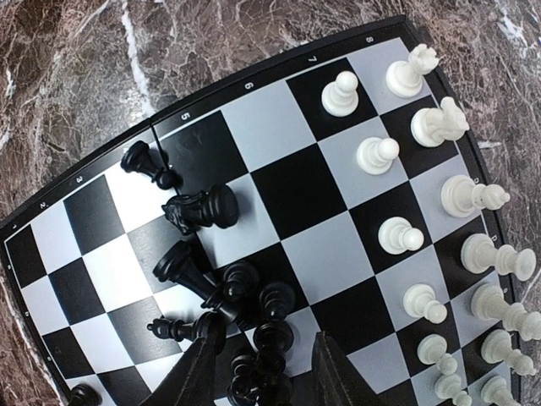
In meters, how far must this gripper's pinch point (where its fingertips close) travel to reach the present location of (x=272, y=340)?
0.018

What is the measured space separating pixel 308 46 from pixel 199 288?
0.382ft

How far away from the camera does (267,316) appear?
0.112 metres

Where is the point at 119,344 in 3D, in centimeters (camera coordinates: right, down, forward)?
(-7.4, 7.3, 12.6)

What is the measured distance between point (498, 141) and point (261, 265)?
0.153 metres

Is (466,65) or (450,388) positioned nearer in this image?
(450,388)

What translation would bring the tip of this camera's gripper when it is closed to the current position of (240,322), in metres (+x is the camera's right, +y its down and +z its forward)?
(-0.010, -0.002, 0.021)

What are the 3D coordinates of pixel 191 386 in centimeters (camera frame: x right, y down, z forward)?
(-2.0, 5.1, 6.8)

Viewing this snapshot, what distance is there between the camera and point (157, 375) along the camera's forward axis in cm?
12.5

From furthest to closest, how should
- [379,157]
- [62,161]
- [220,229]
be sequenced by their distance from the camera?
[62,161] > [220,229] > [379,157]

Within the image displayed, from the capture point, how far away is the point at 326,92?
11.4cm

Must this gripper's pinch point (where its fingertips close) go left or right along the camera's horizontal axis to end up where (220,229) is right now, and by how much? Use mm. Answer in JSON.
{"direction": "left", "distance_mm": 18}

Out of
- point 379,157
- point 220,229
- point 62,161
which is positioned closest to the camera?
point 379,157

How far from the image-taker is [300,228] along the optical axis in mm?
120

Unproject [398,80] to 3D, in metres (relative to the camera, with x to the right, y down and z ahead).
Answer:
(0.060, -0.054, 0.110)

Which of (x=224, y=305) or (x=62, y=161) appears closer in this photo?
(x=224, y=305)

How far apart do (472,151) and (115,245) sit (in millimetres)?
179

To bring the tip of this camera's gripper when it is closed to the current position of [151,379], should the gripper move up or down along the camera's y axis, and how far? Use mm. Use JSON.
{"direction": "down", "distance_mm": 40}

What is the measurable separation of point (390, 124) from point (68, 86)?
187 mm

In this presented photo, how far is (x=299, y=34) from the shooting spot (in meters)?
0.136

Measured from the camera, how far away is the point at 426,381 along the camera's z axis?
4.55 inches

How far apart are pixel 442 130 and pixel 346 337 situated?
0.323ft

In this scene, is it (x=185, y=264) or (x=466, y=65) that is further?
(x=466, y=65)

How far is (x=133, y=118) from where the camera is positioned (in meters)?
0.143

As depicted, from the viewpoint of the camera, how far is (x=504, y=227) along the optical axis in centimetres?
11.4

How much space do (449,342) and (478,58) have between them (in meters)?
0.165

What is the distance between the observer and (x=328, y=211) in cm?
12.0
